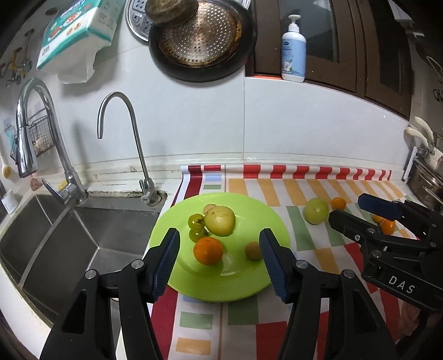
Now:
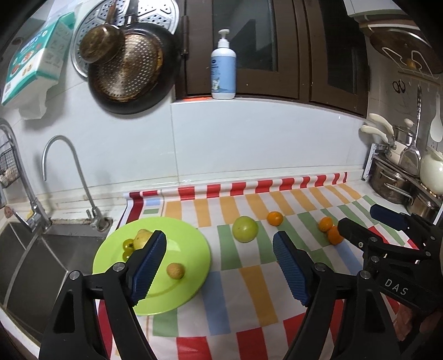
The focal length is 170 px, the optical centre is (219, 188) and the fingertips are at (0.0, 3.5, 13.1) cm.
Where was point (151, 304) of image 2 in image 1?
[223, 289]
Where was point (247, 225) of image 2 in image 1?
[321, 207]
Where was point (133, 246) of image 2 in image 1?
[202, 222]
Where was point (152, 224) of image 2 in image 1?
[220, 199]
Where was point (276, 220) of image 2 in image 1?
[341, 205]
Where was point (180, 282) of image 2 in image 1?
[259, 263]
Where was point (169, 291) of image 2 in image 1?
[244, 274]
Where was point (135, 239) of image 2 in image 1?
[207, 214]
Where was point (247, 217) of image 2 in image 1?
[320, 199]
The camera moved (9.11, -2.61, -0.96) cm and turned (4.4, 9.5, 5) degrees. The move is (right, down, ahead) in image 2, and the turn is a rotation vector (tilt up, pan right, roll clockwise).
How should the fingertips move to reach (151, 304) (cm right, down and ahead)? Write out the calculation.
Same point in image 1: (223, 289)
Lens distortion: too large to triangulate
Depth ≈ 18.7 cm
Right of the camera ≈ -9.7 cm
Down from the camera ≈ 16.5 cm
Offset = (right, down, depth) − fingertips = (-9.7, 16.5, 18.7) − (0.0, 3.5, 13.1) = (-9.7, 13.0, 5.6) cm
Is that point where the fingertips would close? no
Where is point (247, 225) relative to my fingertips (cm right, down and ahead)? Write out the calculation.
Same point in image 1: (321, 207)
Lens distortion: too large to triangulate
Depth ≈ 30.3 cm
Right of the camera ≈ 5.2 cm
Down from the camera ≈ 6.7 cm
Offset = (right, down, depth) − fingertips = (5.2, 6.7, 30.3) − (0.0, 3.5, 13.1) = (5.2, 3.2, 17.2) cm
Is that point where the fingertips would close? no
